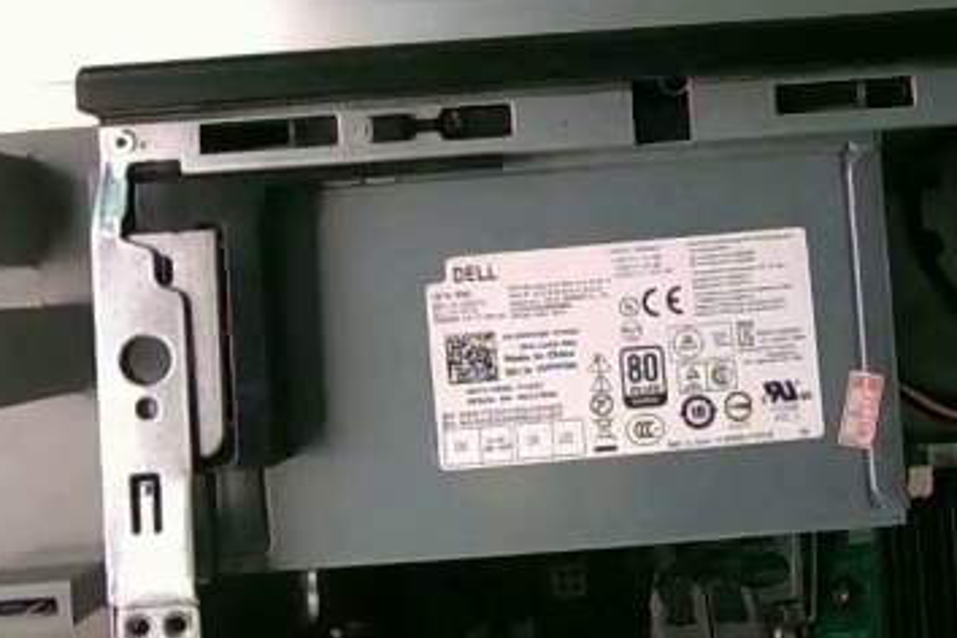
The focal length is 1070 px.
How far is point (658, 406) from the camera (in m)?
0.215
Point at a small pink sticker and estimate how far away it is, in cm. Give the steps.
Location: (863, 396)
Edge pixels: (856, 446), (867, 374)
Span in pixels = sqrt((867 - 856)**2 + (446 - 374)**2) = 73 px
Physical span ~ 1.5 cm
Distance from the camera = focal length * physical span / span in pixels = 1070 * 1.5 / 73 = 22.0 cm
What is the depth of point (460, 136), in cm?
20.7
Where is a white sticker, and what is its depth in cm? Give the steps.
Location: (623, 347)
Edge pixels: (430, 366), (816, 333)
Span in pixels = sqrt((816 - 430)**2 + (366 - 333)**2) = 387 px
Physical span ~ 7.8 cm
Distance from the camera = focal length * physical span / span in pixels = 1070 * 7.8 / 387 = 21.6 cm
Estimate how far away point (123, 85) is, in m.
0.202
